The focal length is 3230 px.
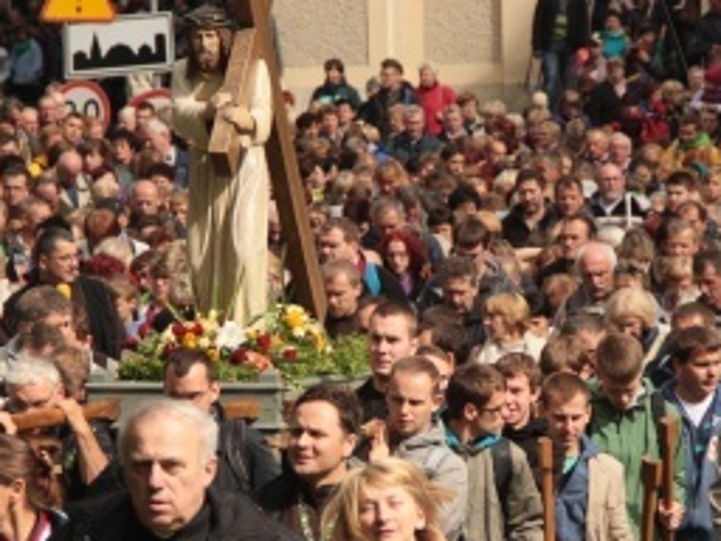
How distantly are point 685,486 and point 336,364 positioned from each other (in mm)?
2756

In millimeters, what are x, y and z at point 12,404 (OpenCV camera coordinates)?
(-1110, 427, 10294)

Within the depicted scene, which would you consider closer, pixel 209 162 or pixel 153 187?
pixel 209 162

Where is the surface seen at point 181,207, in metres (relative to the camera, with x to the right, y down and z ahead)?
(-1.11, -0.39, 20.06)

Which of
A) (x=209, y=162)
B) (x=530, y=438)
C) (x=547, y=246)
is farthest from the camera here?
(x=547, y=246)

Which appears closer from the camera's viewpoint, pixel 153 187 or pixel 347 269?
pixel 347 269

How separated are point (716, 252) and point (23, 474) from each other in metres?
7.38

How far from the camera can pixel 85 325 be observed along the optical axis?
1435cm

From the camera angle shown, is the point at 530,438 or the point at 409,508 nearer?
the point at 409,508

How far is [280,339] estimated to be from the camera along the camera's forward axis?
46.4 ft

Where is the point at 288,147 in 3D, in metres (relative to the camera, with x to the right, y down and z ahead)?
(-0.33, -0.56, 14.82)

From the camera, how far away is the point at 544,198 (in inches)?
814

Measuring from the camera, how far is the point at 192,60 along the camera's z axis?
14.5 metres

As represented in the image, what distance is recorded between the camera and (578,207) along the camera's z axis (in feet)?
60.5

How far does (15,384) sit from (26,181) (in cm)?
1091

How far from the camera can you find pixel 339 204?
21.1 metres

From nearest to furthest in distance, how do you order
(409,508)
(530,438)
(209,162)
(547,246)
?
(409,508) → (530,438) → (209,162) → (547,246)

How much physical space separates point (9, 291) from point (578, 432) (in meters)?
5.97

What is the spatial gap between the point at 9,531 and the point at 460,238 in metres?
9.40

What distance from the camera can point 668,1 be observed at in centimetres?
3060

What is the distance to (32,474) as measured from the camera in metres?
8.45

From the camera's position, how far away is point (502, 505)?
34.6 feet

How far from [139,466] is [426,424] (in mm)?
3461
